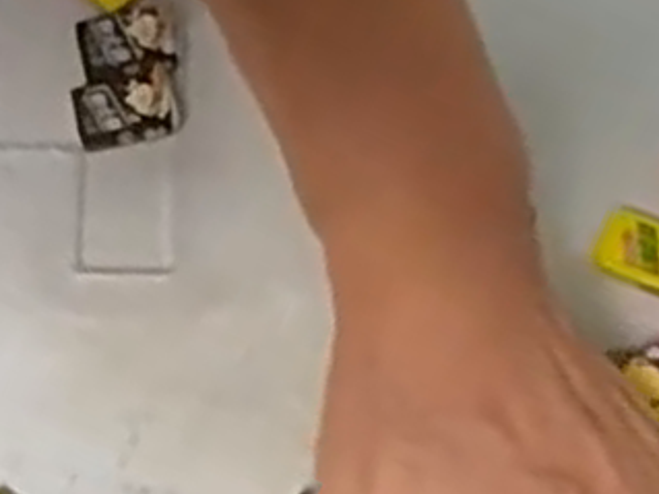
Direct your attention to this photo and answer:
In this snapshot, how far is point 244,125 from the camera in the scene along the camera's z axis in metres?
0.391

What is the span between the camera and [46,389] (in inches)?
14.58

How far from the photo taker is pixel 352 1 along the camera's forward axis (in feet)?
0.988

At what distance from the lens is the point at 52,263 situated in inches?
14.80

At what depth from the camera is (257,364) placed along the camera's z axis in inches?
14.99

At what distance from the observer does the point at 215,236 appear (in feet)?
1.268

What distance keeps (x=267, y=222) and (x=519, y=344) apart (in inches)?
3.79

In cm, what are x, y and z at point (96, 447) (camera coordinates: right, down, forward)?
(-6.0, 5.1, 36.9)

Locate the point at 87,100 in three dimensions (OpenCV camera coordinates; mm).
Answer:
(-63, -39, 380)

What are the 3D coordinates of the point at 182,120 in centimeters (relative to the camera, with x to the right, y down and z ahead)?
(-3.9, -3.3, 38.8)

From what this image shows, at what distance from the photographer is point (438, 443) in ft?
1.053

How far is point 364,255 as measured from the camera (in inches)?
12.56

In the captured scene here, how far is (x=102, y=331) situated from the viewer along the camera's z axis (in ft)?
1.228

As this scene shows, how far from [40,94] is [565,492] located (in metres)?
0.171

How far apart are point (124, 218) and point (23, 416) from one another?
58 mm
